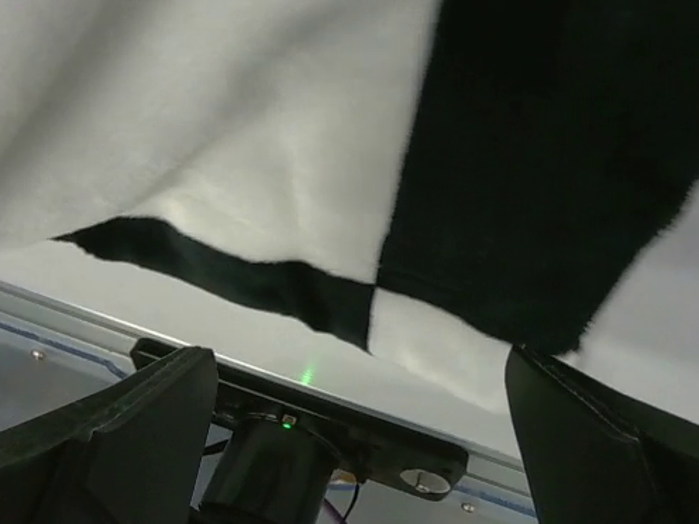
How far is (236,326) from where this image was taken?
0.865 feet

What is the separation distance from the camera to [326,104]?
0.502 ft

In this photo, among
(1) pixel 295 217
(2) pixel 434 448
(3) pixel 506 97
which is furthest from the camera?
(2) pixel 434 448

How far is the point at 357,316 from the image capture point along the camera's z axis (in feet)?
0.733

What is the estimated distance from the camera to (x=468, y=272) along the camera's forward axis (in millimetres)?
185

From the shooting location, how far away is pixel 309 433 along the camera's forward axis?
28.9 cm

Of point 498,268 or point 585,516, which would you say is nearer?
point 585,516

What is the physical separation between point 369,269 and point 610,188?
0.281 feet

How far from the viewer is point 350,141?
16.0cm

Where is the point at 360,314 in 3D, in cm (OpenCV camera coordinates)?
(0.4, 2.1, 22.2)

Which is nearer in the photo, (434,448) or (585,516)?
(585,516)

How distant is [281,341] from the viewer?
0.261 metres

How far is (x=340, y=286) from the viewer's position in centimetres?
21.2

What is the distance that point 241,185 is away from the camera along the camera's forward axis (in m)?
0.188

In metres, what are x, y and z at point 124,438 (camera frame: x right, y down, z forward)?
(-0.038, 0.030, 0.094)

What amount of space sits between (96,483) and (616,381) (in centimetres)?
18.4

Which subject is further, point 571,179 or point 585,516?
point 571,179

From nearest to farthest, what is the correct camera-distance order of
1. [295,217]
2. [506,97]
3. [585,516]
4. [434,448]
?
[585,516] → [506,97] → [295,217] → [434,448]

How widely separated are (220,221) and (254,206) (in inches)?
0.79

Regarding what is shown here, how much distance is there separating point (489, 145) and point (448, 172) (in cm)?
1.5

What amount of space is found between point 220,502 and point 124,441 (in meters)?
0.190

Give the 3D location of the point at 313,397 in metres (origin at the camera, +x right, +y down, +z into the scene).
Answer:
(-0.019, 0.072, 0.293)

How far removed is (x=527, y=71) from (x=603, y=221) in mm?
50
